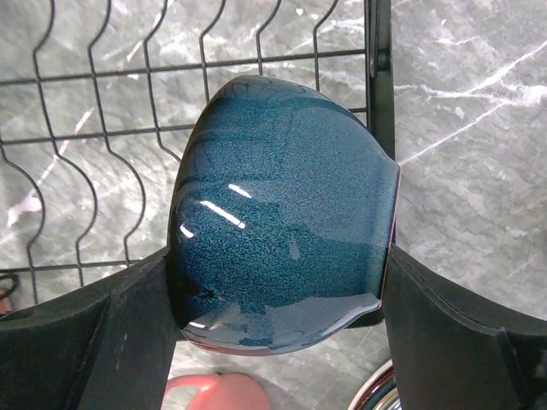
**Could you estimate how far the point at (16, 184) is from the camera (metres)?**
0.286

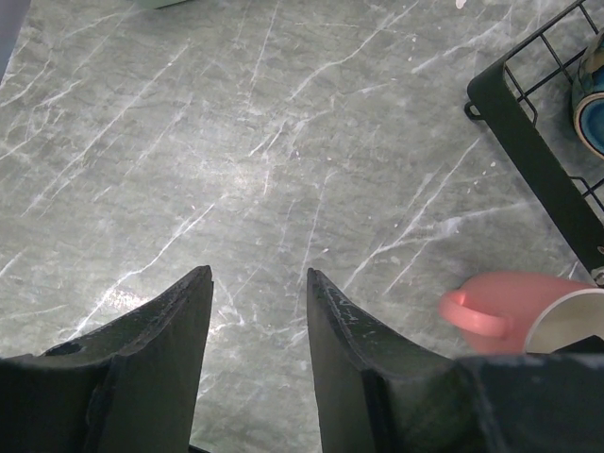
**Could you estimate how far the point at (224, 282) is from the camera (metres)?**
0.340

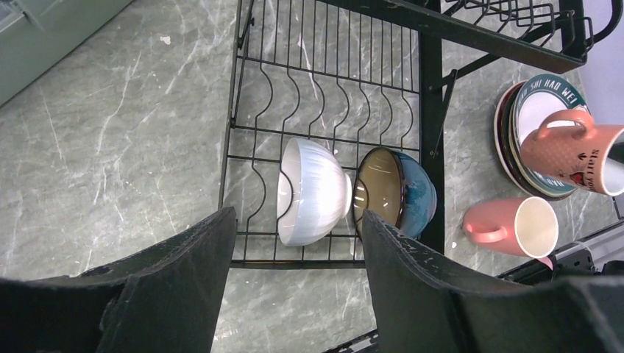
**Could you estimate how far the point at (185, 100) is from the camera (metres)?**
0.391

